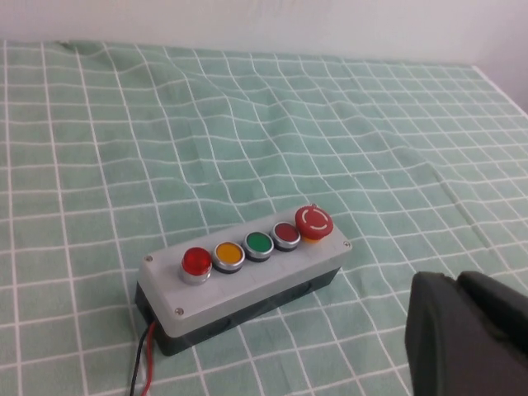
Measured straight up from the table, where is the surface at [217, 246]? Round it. 3 inches
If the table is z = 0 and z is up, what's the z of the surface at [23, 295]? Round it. 0 inches
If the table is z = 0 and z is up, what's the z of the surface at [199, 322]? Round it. 2 inches
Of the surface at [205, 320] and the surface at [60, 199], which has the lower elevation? The surface at [60, 199]
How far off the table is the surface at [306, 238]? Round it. 3 inches
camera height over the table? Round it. 16 inches
